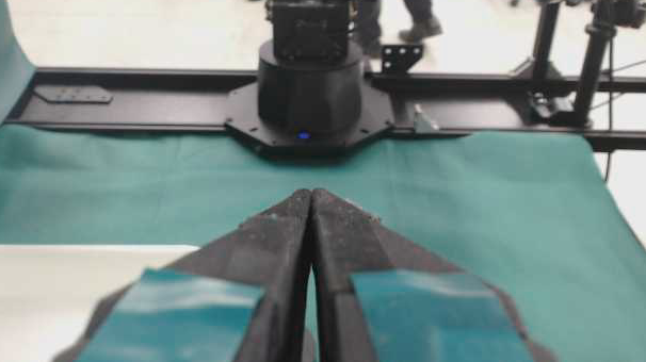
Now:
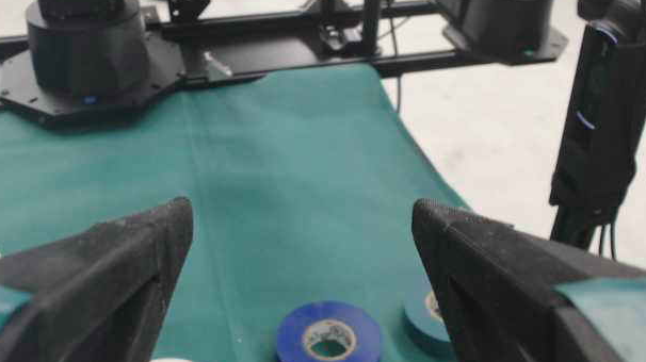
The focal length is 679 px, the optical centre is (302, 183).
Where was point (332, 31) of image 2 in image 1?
[540, 98]
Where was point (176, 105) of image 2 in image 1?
[381, 152]
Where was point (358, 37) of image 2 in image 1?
[570, 107]
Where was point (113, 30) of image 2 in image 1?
[334, 74]
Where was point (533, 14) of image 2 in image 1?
out of view
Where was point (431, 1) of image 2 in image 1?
out of view
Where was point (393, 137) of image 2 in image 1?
[603, 213]
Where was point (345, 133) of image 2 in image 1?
[551, 202]
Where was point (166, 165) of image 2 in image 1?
[368, 207]
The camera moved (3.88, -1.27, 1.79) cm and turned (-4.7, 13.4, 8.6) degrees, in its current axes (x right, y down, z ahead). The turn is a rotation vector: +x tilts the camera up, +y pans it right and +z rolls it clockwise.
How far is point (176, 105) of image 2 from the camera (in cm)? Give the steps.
Match in image 1: (381, 152)
Lens distortion: small
With the camera's turn undone = (381, 152) rotated by (4.7, -13.4, -8.6) degrees = (212, 96)
Disparity in x = 212 − 176 = 36 px
Pixels from centre = 212 − 302 = -90 px
Depth = (focal length × move right − pixels from centre × move ahead) ÷ disparity = (679 × 3.88 − (-90) × 1.79) ÷ 36 = (2634.52 − (-161.1)) ÷ 36 = 2795.62 ÷ 36 = 77.7 cm
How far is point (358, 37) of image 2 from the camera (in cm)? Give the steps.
Match in image 1: (570, 107)
Lens distortion: small
With the camera's turn undone = (570, 107) rotated by (4.7, -13.4, -8.6) degrees = (385, 30)
Disparity in x = 385 − 358 = 27 px
Pixels from centre = 385 − 302 = 83 px
Depth = (focal length × move right − pixels from centre × move ahead) ÷ disparity = (679 × 3.88 − 83 × 1.79) ÷ 27 = (2634.52 − 148.57) ÷ 27 = 2485.95 ÷ 27 = 92.1 cm
